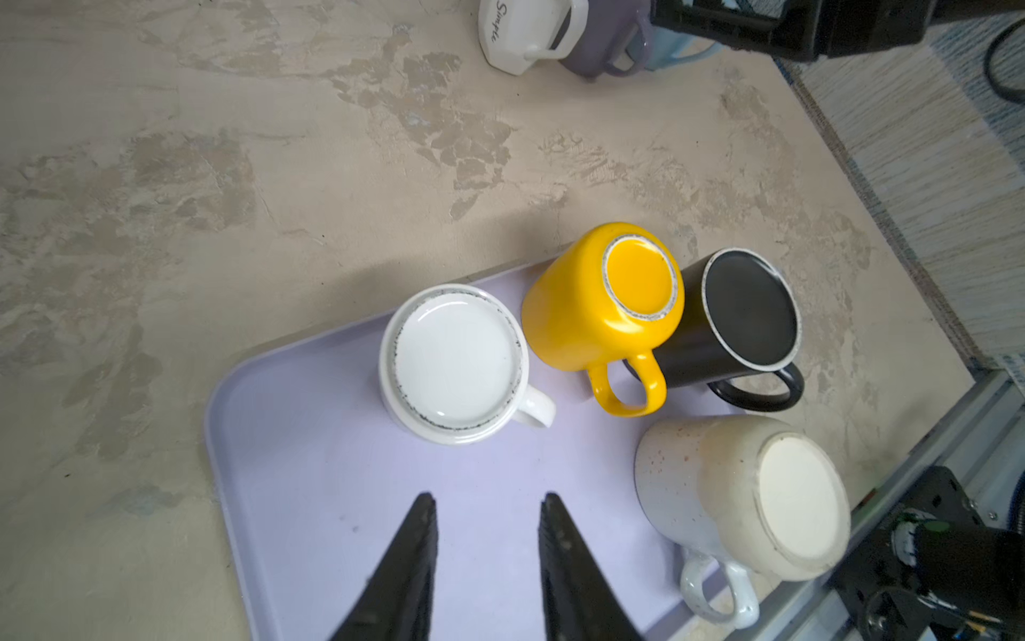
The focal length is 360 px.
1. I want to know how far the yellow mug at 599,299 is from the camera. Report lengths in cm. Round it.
The depth is 21 cm.
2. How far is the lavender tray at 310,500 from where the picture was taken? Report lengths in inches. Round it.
The lavender tray at 310,500 sits about 9 in away.
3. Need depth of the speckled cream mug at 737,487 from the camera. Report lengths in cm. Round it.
I'd estimate 21 cm.
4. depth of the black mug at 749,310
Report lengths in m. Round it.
Depth: 0.23 m.
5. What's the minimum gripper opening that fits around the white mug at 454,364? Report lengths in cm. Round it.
Somewhere near 8 cm.
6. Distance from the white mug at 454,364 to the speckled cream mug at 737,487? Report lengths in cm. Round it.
I'd say 18 cm.
